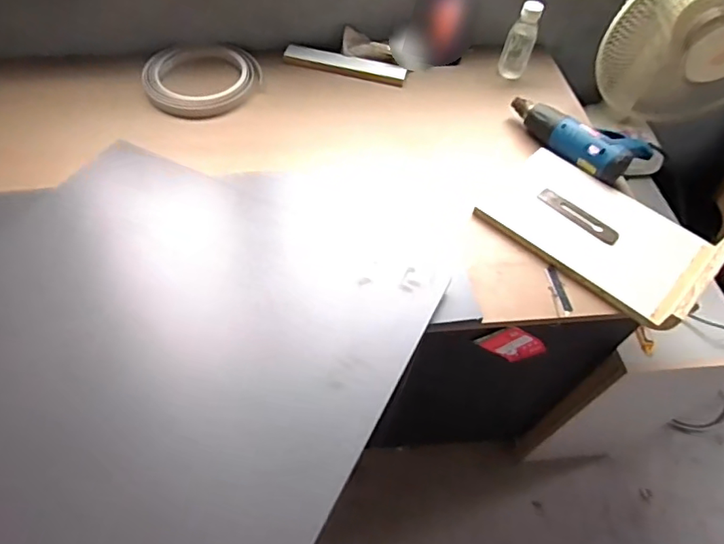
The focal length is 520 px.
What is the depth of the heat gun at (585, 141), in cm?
109.2
